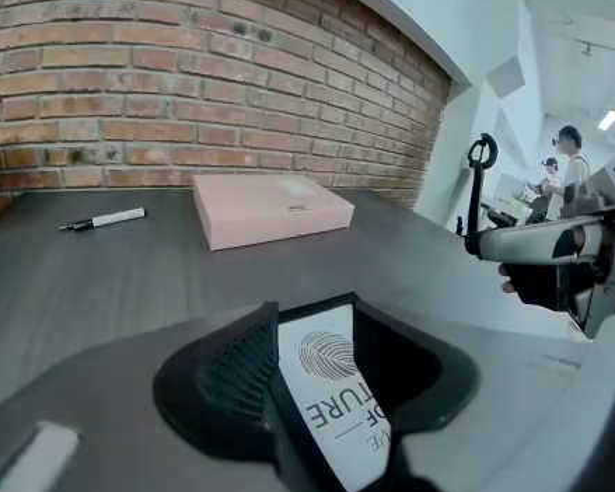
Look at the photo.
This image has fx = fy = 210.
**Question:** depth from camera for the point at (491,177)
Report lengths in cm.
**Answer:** 162.5 cm

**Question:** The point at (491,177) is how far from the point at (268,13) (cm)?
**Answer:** 234.0 cm

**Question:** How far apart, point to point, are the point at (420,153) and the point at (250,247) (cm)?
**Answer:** 106.2 cm

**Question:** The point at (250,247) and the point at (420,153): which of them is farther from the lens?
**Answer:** The point at (420,153)

